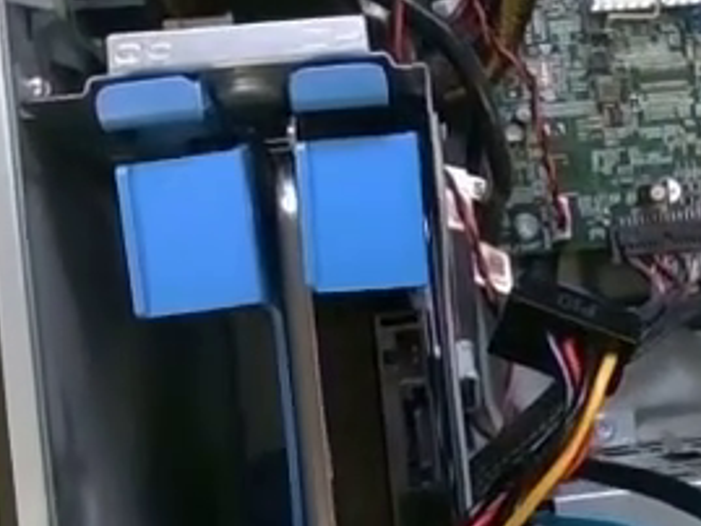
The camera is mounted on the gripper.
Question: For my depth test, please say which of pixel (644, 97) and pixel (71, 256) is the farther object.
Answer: pixel (644, 97)

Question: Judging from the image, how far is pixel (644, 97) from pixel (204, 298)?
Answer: 19.0cm

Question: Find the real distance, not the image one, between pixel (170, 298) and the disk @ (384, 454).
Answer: 4.5cm

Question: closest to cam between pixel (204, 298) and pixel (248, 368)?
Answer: pixel (204, 298)

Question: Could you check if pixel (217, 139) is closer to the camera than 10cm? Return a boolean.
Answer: false

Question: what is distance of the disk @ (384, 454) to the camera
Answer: 17.9cm

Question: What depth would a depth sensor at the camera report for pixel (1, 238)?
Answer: 16.8cm

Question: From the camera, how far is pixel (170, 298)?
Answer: 17.6cm

